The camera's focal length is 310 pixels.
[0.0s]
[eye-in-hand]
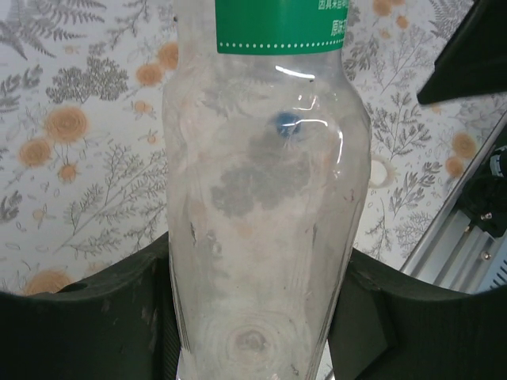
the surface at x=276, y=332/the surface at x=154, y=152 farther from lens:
The surface at x=154, y=152
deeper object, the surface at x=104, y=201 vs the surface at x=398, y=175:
The surface at x=398, y=175
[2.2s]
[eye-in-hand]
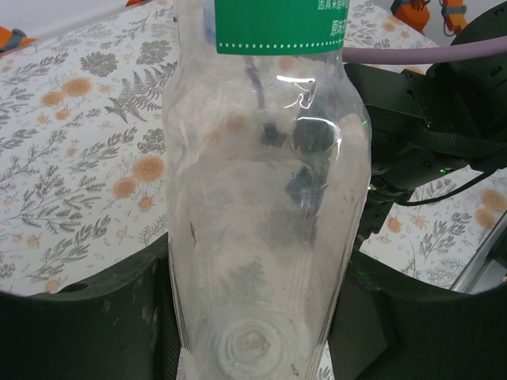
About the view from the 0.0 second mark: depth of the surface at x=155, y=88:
14.1 in
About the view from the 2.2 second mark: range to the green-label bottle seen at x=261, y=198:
2.9 in
